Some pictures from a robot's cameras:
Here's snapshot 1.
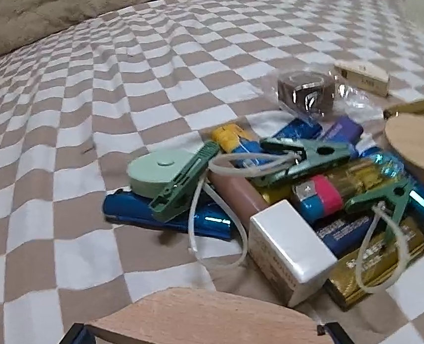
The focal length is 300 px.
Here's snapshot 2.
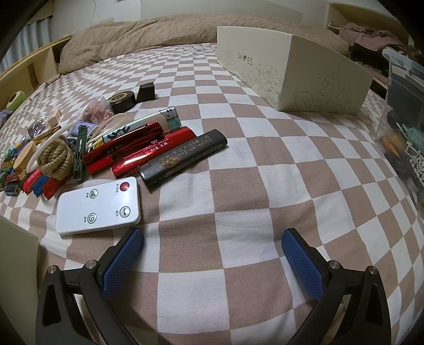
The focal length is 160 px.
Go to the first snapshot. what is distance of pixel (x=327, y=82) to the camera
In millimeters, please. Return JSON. {"value_mm": 230}
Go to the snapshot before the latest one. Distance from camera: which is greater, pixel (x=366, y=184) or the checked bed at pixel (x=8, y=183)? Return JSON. {"value": "checked bed at pixel (x=8, y=183)"}
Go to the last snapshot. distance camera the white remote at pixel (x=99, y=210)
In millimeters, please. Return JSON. {"value_mm": 95}
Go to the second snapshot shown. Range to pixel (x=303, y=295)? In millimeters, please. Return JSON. {"value_mm": 67}
